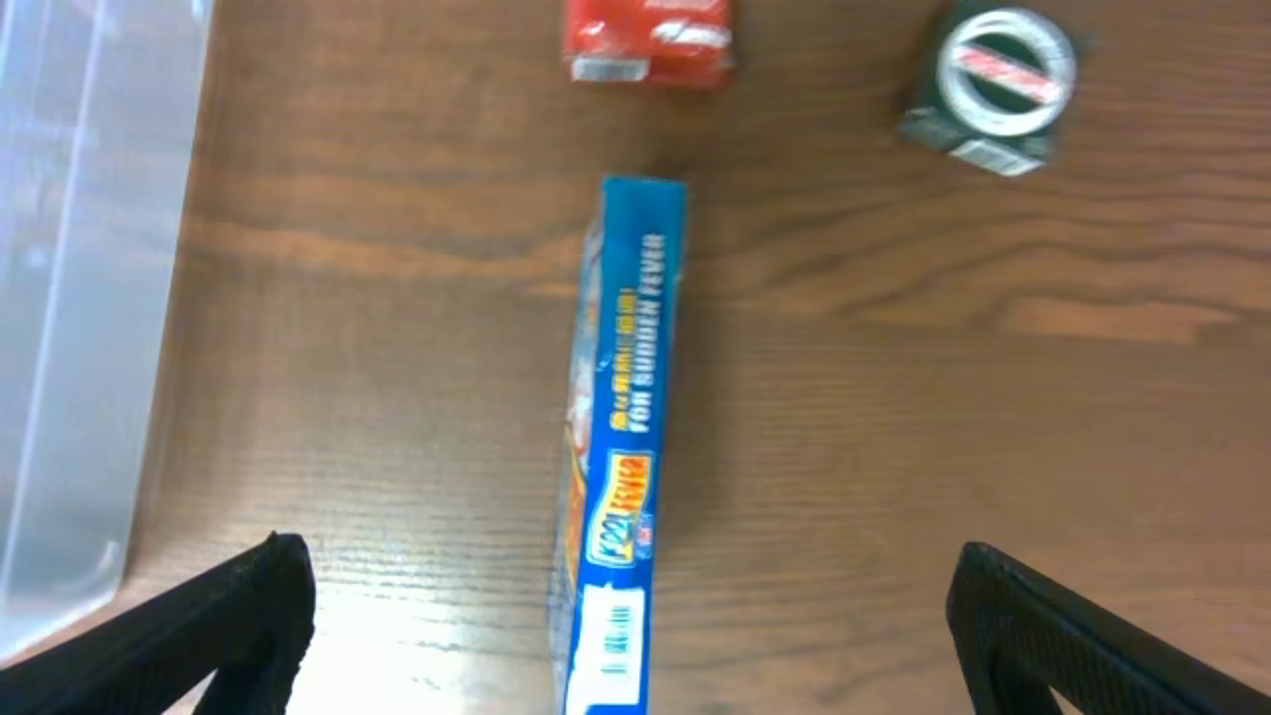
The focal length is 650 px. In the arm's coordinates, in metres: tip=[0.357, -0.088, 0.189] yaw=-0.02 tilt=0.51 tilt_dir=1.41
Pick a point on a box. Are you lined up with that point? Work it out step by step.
Box: pixel (995, 82)
Spot straight below the gripper: (606, 497)
Error right in the image ≈ 0.174 m
Error up in the image ≈ 0.169 m
Image right, in the arm's axes = (cos(yaw), sin(yaw)) = (cos(-0.02), sin(-0.02)) = (1.000, -0.020)
Image up, in the arm's axes = (-sin(yaw), cos(yaw)) = (0.020, 1.000)
Move = error right · image right + error up · image up = 0.174 · (1.000, -0.020) + 0.169 · (0.020, 1.000) = (0.177, 0.166) m
Target = tip + move = (0.357, -0.088) + (0.177, 0.166) = (0.534, 0.078) m
Length of the move = √(0.177² + 0.166²) = 0.243 m
Lined up (within 0.02 m)? 0.243 ≥ 0.02, so no
